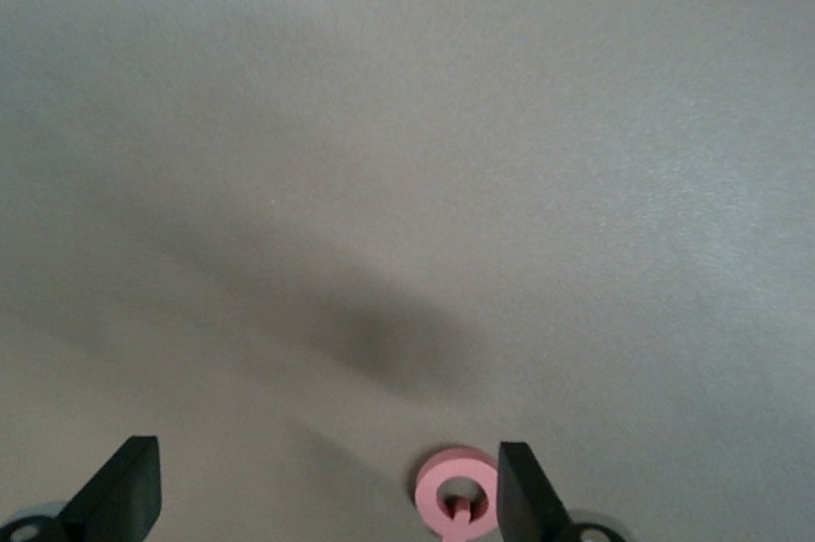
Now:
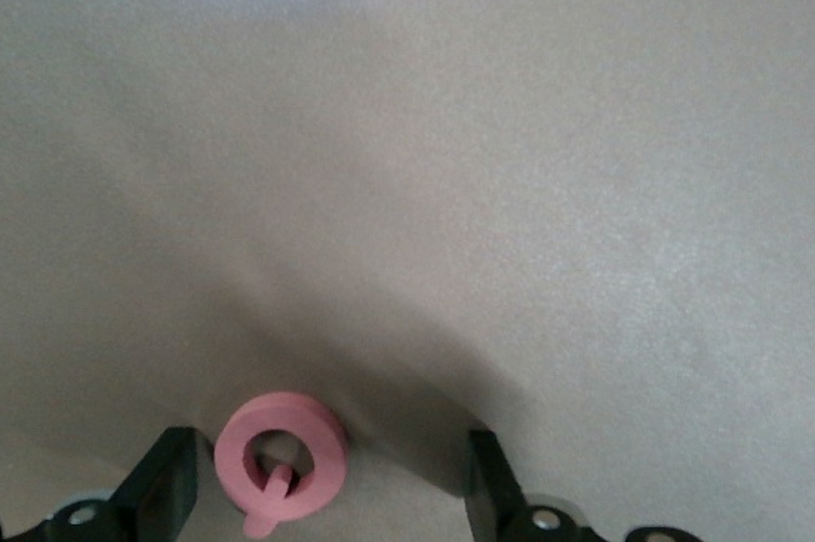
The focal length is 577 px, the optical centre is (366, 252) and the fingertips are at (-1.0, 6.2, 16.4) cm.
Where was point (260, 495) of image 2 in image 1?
[450, 522]
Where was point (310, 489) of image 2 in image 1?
[486, 514]
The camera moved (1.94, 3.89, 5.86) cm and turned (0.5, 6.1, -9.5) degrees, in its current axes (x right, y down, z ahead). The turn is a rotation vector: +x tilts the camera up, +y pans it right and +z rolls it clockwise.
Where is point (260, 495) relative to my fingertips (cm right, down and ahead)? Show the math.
Match in image 1: (450, 522)
Lens distortion: small
Corrected for the turn = (450, 522) rotated by (-0.5, -6.1, 9.5) degrees = (343, 532)
Disparity in x = 343 - 260 = 83 px
Pixels from centre = 343 - 366 = -23 px
Depth = (focal length · move right - pixels from centre · move ahead) / disparity = (577 · 1.94 - (-23) · 5.86) / 83 = (1119.38 - (-134.78)) / 83 = 1254.16 / 83 = 15.1 cm
Right of the camera = (x - centre x) · depth / focal length = (260 - 366) · 15.1 / 577 = -2.8 cm
Down from the camera = (y - centre y) · depth / focal length = (495 - 252) · 15.1 / 577 = 6.4 cm
From the fingertips = (right, down, depth) - fingertips = (-2.8, 6.4, 15.1) - (-1.0, 6.2, 16.4) = (-1.8, 0.2, -1.3) cm
Between the fingers? yes
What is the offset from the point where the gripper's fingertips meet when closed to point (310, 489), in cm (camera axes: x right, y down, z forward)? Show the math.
Match in image 1: (486, 514)
Lens distortion: small
Corrected for the turn = (486, 514) rotated by (-0.5, -6.1, 9.5) degrees = (379, 528)
Disparity in x = 379 - 310 = 69 px
Pixels from centre = 379 - 366 = 13 px
Depth = (focal length · move right - pixels from centre · move ahead) / disparity = (577 · 1.94 - 13 · 5.86) / 69 = (1119.38 - 76.18) / 69 = 1043.2 / 69 = 15.1 cm
Right of the camera = (x - centre x) · depth / focal length = (310 - 366) · 15.1 / 577 = -1.5 cm
Down from the camera = (y - centre y) · depth / focal length = (489 - 252) · 15.1 / 577 = 6.2 cm
From the fingertips = (right, down, depth) - fingertips = (-1.5, 6.2, 15.1) - (-1.0, 6.2, 16.4) = (-0.5, 0.0, -1.3) cm
Between the fingers? yes
